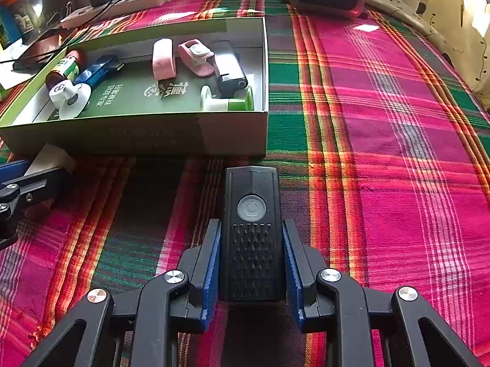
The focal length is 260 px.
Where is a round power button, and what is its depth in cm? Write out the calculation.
Position in the image: (252, 207)
Edge pixels: (237, 208), (266, 208)
Size in the image = 266 − 237 = 29 px
True size ≈ 1.3 cm
Distance = focal length × true size / size in the image = 260 × 1.3 / 29 = 11.7 cm
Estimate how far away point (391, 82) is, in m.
0.213
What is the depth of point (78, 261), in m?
0.116
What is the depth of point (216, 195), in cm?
14.3
